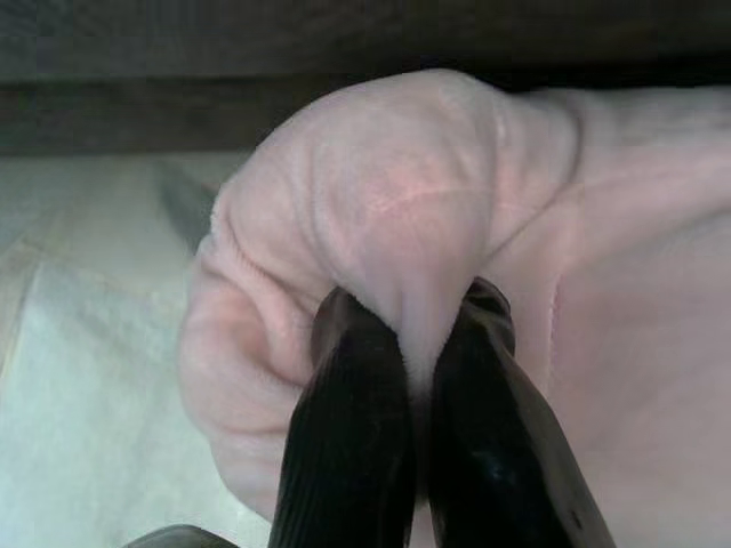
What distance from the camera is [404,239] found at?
7.2 centimetres

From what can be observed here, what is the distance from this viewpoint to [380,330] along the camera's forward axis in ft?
0.22

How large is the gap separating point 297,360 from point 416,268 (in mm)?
38

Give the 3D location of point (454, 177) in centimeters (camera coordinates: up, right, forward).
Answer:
(1.6, 1.5, 8.0)

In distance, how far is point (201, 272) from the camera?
10.7 cm

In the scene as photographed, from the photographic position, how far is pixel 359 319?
6.8cm

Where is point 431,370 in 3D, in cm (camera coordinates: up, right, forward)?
(-1.4, 0.9, 6.4)

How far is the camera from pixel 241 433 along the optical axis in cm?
10.1

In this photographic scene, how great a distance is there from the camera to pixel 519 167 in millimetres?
96

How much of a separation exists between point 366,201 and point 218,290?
0.148 feet

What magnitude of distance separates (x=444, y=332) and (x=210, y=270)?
0.06m

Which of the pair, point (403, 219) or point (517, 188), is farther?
point (517, 188)

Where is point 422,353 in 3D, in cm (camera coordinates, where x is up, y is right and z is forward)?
(-1.2, 0.7, 6.5)

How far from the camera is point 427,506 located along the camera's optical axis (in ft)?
0.21

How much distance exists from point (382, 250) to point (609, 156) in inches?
2.57

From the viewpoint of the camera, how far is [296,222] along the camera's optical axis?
3.47 inches

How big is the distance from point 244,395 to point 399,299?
0.161 feet

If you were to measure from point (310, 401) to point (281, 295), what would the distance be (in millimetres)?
39

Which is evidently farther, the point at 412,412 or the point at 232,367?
the point at 232,367

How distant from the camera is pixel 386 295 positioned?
0.07m

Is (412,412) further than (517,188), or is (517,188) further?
(517,188)
